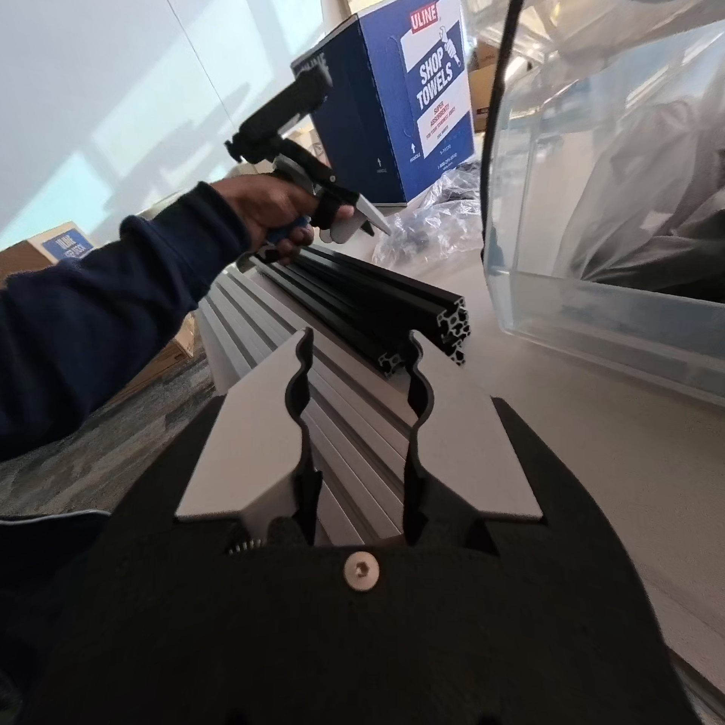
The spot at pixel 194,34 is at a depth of 2.459 m.
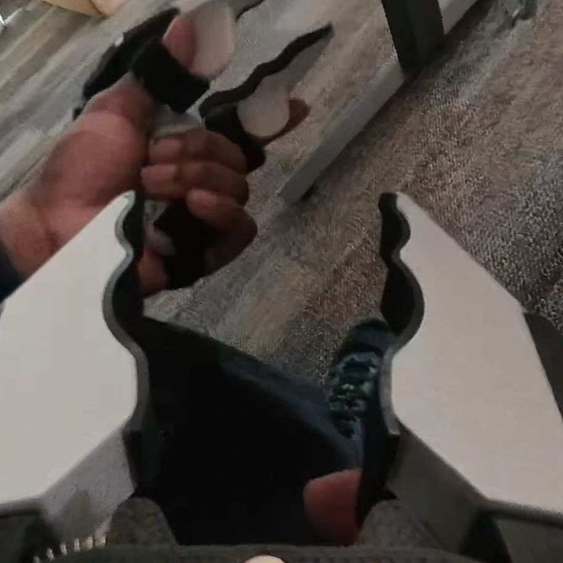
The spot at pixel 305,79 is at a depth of 1.227 m.
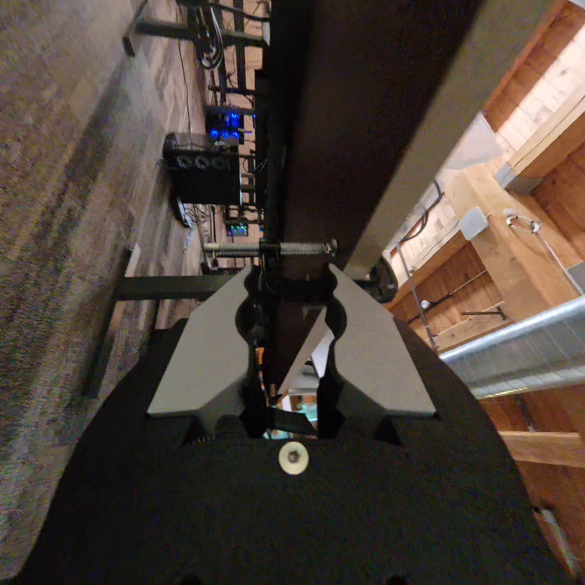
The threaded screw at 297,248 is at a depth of 0.252 m.
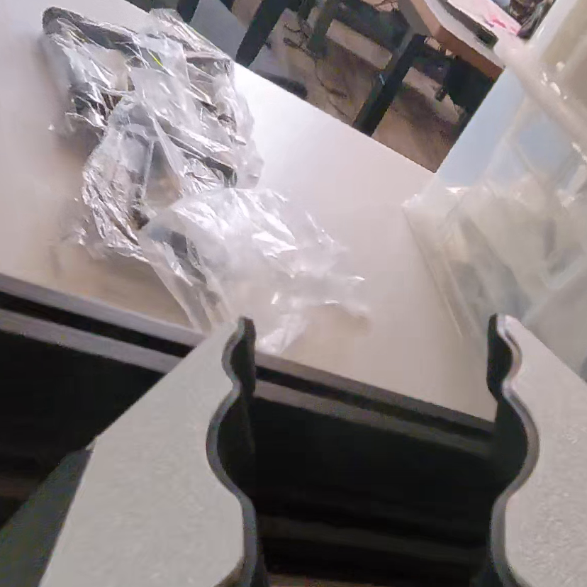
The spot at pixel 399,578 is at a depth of 0.254 m.
